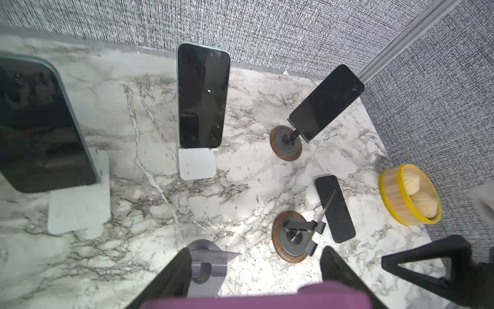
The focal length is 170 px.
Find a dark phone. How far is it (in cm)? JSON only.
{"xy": [203, 63], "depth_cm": 23.0}
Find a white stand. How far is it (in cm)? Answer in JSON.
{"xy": [196, 159], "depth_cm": 32.9}
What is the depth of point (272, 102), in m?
0.479
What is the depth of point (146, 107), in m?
0.339
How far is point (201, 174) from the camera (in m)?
0.325
